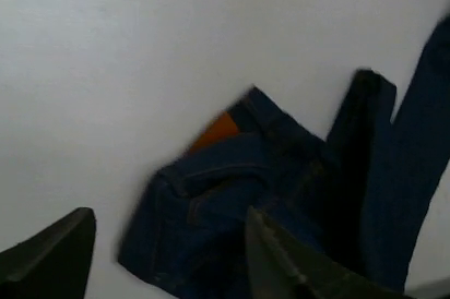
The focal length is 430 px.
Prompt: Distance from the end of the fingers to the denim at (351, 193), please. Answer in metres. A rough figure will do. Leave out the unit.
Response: 0.42

